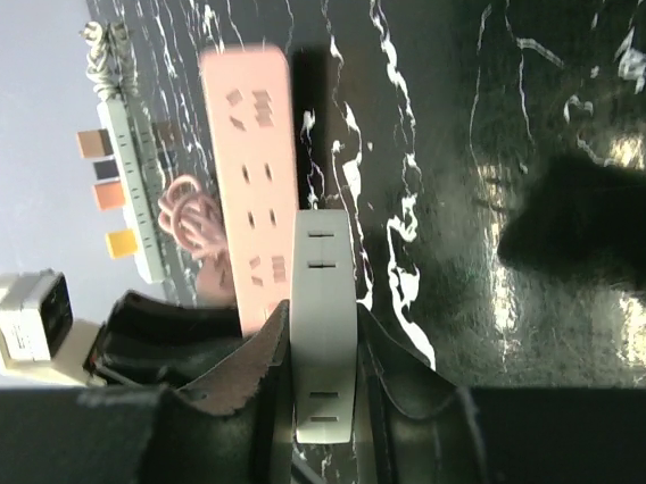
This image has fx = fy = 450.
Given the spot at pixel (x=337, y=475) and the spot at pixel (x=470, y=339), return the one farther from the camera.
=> spot at pixel (x=337, y=475)
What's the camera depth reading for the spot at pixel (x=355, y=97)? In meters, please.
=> 0.212
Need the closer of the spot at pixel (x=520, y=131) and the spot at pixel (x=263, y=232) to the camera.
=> spot at pixel (x=520, y=131)
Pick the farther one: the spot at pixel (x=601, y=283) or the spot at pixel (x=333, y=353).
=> spot at pixel (x=601, y=283)
